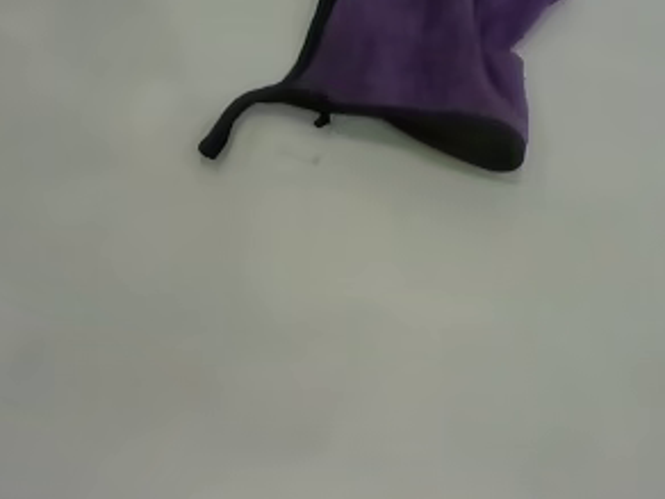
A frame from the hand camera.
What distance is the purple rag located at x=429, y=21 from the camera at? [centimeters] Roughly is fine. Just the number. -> 57
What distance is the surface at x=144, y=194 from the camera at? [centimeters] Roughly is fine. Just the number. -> 54
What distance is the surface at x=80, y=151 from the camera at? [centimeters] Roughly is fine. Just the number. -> 55
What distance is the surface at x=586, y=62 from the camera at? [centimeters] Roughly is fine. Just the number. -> 59
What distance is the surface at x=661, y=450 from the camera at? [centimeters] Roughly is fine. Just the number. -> 50
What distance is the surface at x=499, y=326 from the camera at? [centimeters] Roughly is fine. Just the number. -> 52
